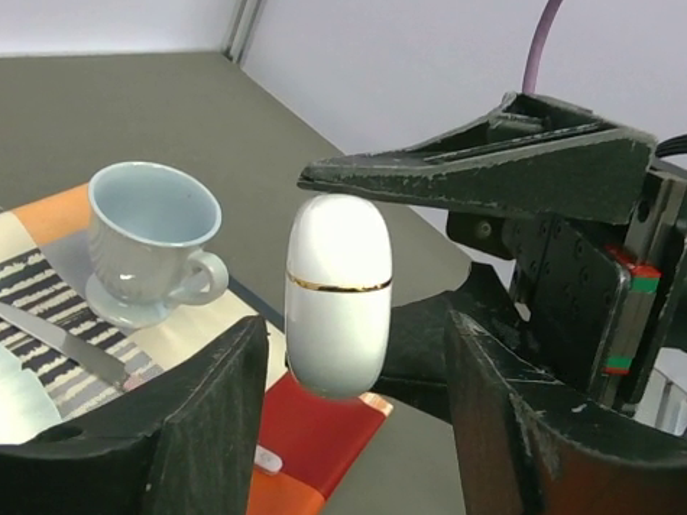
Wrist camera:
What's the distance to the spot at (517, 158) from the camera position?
5.1 inches
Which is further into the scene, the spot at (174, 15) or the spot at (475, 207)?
the spot at (174, 15)
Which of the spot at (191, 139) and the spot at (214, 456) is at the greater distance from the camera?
the spot at (191, 139)
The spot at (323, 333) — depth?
4.7 inches
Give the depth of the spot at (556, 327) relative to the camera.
6.8 inches
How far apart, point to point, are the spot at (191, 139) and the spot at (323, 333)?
22.1 inches
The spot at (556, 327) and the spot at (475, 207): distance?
2.4 inches
